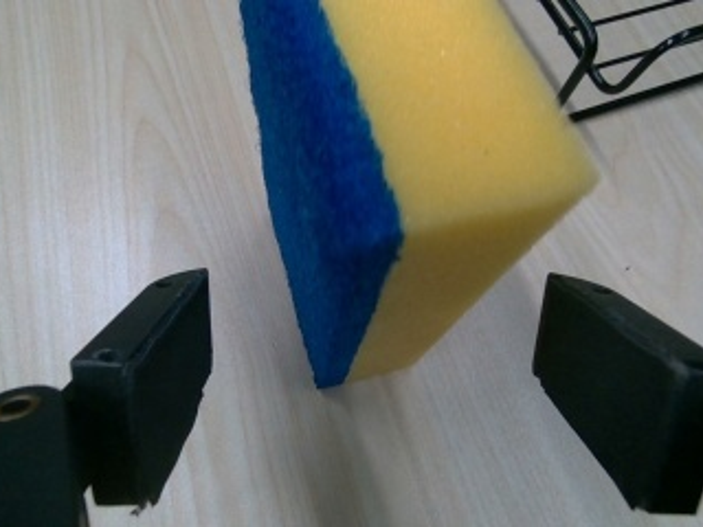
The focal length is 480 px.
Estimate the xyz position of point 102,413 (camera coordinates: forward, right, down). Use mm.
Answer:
(62, -34, 20)

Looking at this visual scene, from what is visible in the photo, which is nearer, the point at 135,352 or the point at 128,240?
the point at 135,352

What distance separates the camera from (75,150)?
0.600 ft

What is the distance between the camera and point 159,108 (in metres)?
0.193

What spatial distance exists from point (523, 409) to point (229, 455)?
9.5 cm

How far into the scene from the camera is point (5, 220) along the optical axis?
6.69 inches

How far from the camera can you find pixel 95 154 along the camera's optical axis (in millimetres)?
183

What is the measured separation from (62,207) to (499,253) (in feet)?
0.546

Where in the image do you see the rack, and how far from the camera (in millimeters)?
[653,55], 147 millimeters

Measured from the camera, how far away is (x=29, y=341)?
0.154 m

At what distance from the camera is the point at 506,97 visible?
6.3cm

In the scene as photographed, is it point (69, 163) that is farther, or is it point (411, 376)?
point (69, 163)

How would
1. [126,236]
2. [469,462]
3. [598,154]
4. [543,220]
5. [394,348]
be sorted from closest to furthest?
[543,220]
[394,348]
[469,462]
[126,236]
[598,154]

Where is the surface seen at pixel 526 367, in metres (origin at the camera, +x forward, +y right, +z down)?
(0.163, 0.058, 0.035)

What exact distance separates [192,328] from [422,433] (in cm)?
9.5

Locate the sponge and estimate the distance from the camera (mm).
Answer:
(433, 165), 58 mm

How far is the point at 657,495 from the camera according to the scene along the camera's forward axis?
7.1 cm

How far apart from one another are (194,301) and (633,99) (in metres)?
0.204

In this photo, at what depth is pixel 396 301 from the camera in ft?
0.265
